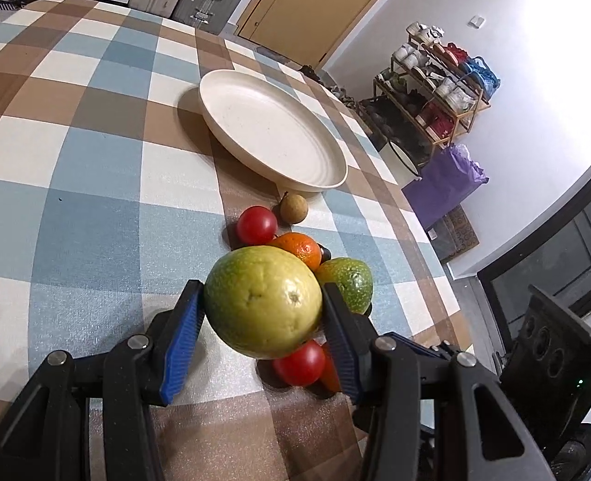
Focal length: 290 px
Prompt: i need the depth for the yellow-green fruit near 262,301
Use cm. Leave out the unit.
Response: 10.0

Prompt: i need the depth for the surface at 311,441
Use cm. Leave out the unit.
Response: 15.5

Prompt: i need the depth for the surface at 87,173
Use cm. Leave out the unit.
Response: 15.3

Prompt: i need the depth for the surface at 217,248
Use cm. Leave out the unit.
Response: 19.6

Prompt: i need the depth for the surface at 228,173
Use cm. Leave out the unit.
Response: 24.5

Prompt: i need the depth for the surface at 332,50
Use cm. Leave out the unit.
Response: 234.3

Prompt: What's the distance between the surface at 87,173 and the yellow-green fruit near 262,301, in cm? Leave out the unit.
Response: 15.5

